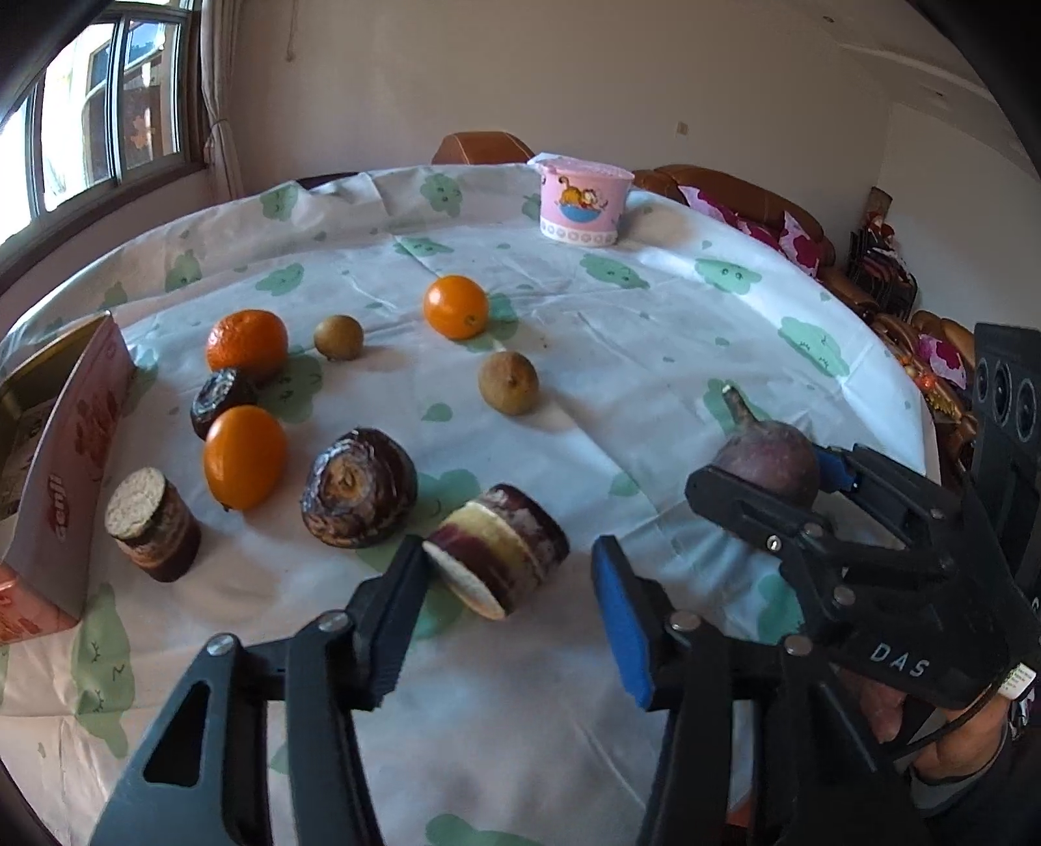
Q1. Can you tell me which is farther away, the small brown fruit near <507, 380> or the pink cartoon tub?
A1. The pink cartoon tub.

Q2. How wide is the small brown fruit near <507, 380> where the fingers would close on it? No need to be exact.
A2. About 26mm.

